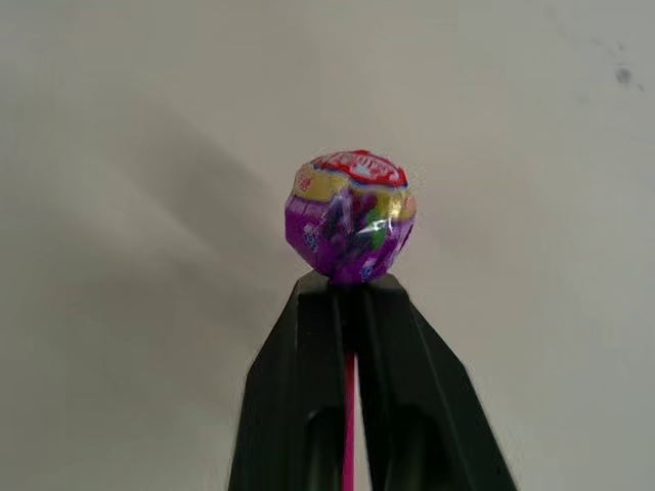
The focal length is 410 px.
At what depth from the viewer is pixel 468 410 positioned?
0.199 ft

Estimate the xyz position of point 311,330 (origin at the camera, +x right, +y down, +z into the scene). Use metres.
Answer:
(-0.002, 0.015, 0.069)

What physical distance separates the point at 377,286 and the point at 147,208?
8.0cm

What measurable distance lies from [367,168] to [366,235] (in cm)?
1.5

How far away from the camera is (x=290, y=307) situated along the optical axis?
0.248 feet

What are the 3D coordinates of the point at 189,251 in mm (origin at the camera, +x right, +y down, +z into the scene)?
(-39, 2, 120)

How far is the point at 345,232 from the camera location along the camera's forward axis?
0.254 feet

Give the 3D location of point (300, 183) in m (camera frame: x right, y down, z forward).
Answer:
(-0.004, -0.012, 0.083)

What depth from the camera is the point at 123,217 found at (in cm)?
12.2

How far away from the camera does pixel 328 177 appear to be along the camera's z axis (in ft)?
0.263

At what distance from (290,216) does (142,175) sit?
0.222 feet

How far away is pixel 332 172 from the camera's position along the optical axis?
8.0 centimetres

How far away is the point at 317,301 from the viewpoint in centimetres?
7.6

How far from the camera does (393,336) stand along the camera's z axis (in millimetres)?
69

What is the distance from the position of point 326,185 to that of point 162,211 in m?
0.067

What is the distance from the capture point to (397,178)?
83 mm
